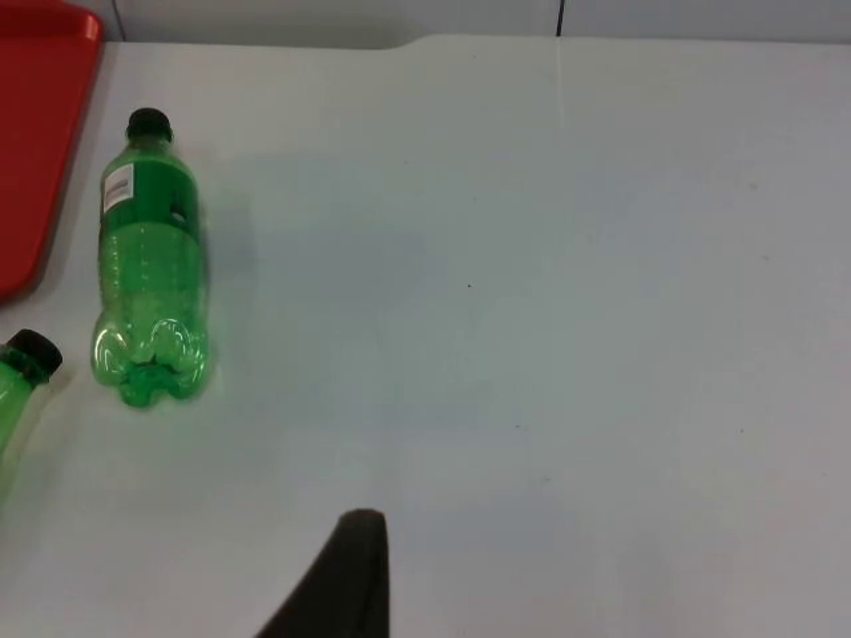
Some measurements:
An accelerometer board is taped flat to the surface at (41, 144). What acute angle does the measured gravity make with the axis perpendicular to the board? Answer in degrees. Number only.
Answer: 1
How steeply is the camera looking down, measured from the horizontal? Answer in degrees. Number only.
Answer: 49
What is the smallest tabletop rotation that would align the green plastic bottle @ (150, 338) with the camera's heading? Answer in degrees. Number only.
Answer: 10
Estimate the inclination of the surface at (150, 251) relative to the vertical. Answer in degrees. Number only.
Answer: 71
